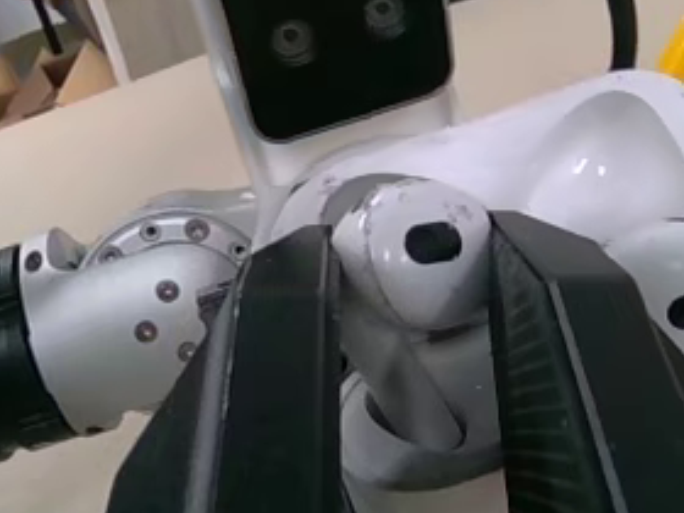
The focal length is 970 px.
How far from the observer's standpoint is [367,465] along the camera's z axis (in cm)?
10.9

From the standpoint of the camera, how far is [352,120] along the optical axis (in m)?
0.182

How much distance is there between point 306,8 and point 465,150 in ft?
0.181

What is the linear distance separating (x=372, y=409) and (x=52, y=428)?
163 mm

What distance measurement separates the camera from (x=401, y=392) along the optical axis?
0.332ft

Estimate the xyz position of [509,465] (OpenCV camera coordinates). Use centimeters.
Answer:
(1.5, 1.8, 8.5)

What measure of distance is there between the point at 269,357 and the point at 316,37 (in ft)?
0.363

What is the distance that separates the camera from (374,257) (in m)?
0.095

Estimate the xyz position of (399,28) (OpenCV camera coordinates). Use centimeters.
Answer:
(1.0, -4.2, 17.5)

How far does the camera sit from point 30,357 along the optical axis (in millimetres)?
240

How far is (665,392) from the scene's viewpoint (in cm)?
6.8

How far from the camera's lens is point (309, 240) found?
0.091 meters

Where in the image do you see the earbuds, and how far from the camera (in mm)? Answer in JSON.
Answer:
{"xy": [406, 243], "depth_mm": 95}

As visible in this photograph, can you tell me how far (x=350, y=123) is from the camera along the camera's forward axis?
0.598 ft
